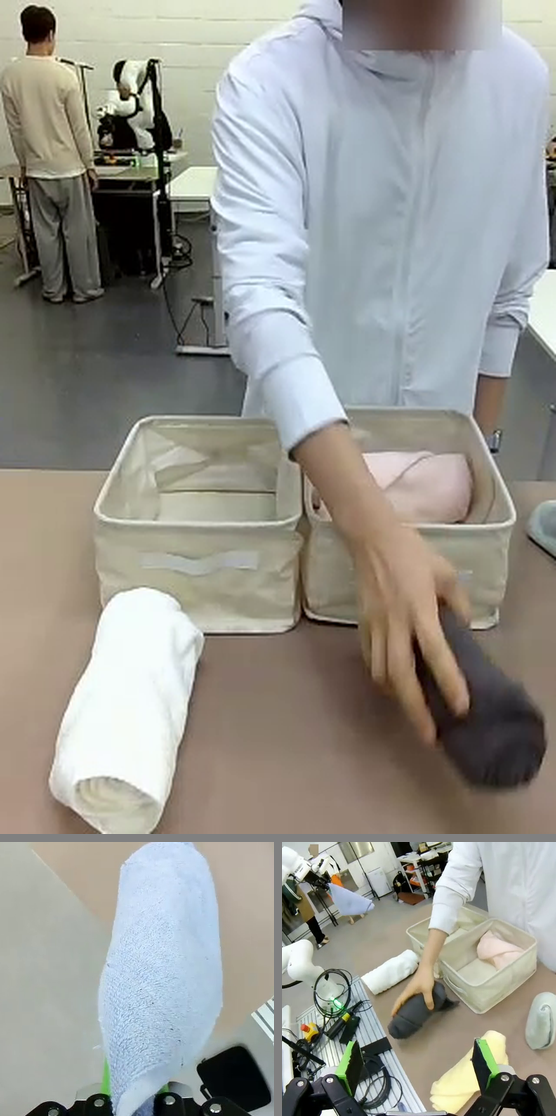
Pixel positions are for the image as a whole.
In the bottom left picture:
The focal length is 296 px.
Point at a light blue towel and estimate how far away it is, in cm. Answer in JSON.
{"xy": [164, 978], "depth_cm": 14.0}
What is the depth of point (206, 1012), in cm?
14.1
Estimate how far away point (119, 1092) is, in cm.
11.0
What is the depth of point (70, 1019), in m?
1.747
